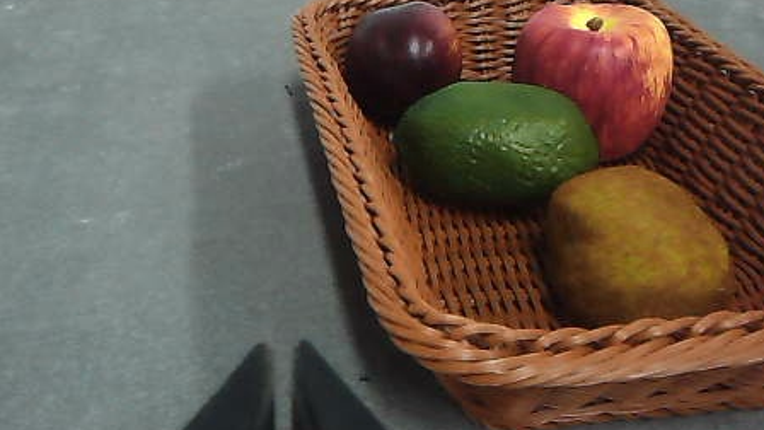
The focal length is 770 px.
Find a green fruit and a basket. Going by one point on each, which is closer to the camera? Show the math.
Green fruit: pixel (497, 139), depth: about 31.6 cm
Basket: pixel (408, 284), depth: about 22.3 cm
Compare the depths: 22.3 < 31.6
Closer: basket
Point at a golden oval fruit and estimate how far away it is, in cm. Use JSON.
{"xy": [633, 246], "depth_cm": 25.5}
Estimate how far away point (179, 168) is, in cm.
40.9
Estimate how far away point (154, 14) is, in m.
0.610
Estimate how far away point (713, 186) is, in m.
0.334
